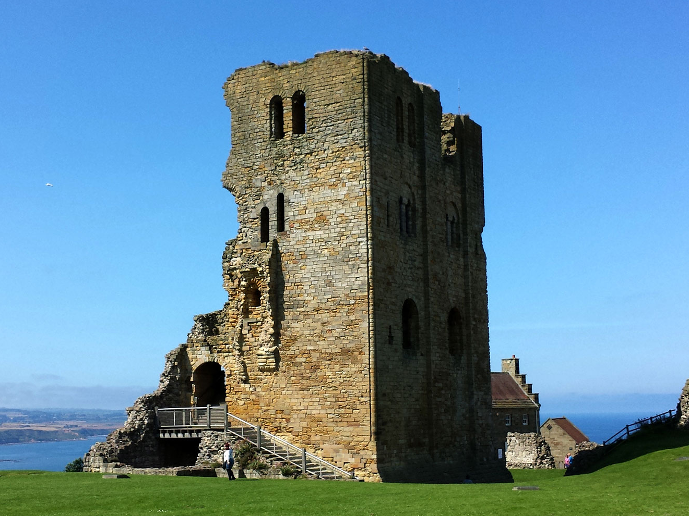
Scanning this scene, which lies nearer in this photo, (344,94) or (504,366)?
(344,94)

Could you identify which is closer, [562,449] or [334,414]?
[334,414]

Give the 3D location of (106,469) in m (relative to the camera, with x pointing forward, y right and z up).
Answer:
(32.97, -9.33, -8.31)

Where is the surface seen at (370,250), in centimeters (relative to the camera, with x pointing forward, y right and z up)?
(3247, 99, 29)

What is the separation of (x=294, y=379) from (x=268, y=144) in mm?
9809

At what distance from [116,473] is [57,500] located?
864cm

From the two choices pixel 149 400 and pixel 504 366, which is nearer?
pixel 149 400

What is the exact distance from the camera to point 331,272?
108ft

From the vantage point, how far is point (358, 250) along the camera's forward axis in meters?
32.7

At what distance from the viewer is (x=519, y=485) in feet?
85.5

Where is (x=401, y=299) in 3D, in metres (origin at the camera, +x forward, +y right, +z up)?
(34.27, 2.25, -1.68)

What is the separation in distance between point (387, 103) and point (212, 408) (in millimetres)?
14297

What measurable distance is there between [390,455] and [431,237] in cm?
1002

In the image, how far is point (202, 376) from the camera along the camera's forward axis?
126ft

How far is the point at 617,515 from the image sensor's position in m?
20.1

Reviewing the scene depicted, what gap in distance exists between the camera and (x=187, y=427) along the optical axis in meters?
35.3

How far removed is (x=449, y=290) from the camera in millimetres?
38586

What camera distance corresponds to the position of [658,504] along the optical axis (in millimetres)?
21399

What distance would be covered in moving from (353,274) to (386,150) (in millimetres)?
5383

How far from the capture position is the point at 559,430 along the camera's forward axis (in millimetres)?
71463

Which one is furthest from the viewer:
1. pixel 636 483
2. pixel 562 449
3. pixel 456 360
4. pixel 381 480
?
pixel 562 449

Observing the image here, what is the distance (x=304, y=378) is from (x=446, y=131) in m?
14.9

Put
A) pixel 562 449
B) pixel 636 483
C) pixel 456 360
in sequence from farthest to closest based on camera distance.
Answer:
pixel 562 449, pixel 456 360, pixel 636 483
